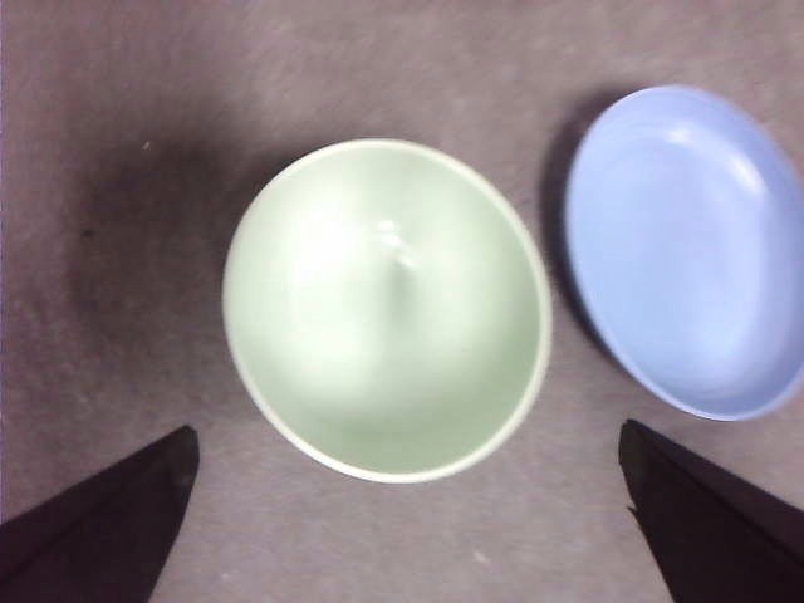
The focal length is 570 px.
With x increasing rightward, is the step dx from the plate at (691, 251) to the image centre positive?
No
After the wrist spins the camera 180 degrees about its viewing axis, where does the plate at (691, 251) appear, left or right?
Left
